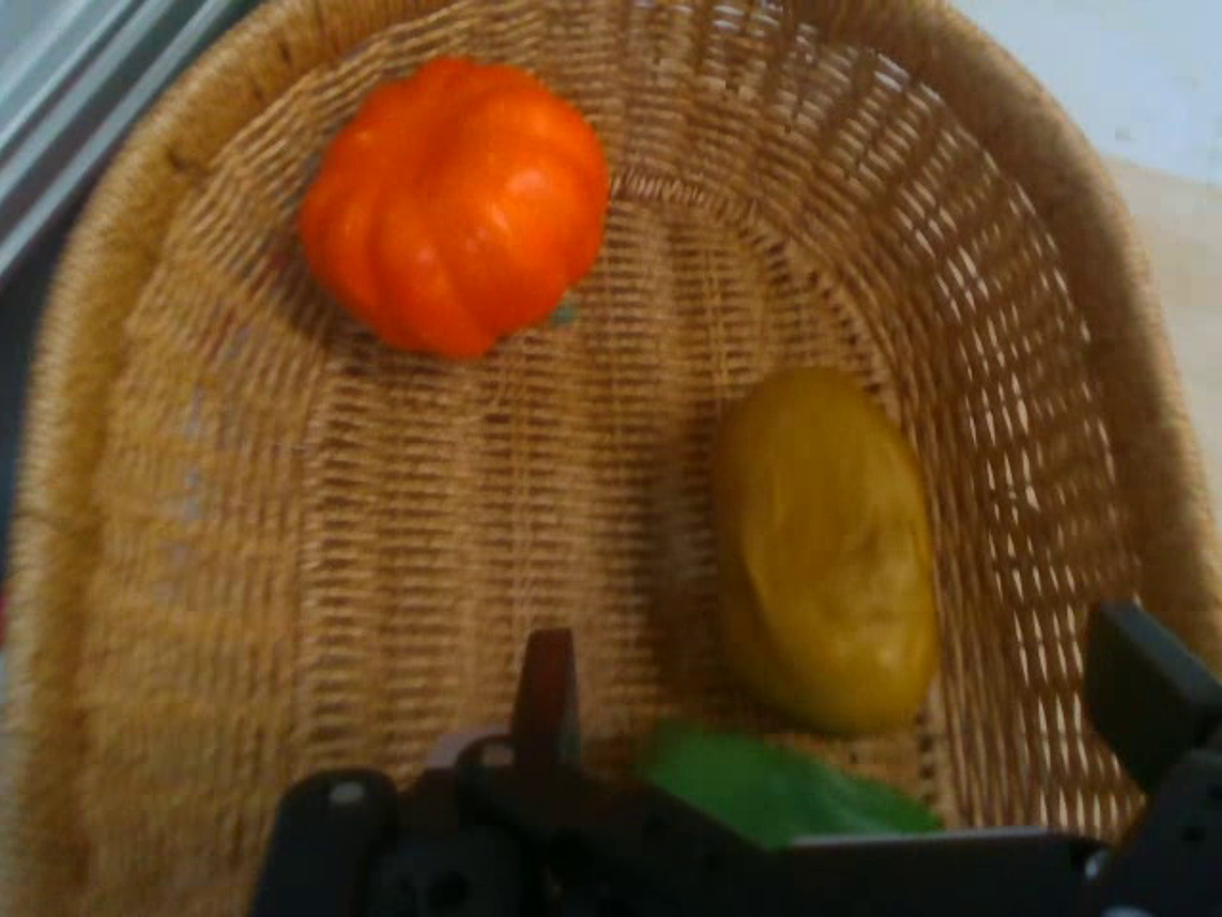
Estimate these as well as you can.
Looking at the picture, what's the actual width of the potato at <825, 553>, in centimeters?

5.0 centimeters

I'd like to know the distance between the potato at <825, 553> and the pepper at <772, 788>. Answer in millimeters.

55 millimeters

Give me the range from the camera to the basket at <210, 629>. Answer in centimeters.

29.4 centimeters

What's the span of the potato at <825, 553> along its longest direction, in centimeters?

9.0 centimeters

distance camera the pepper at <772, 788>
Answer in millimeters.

245 millimeters

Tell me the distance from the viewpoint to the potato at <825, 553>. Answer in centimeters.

26.8 centimeters

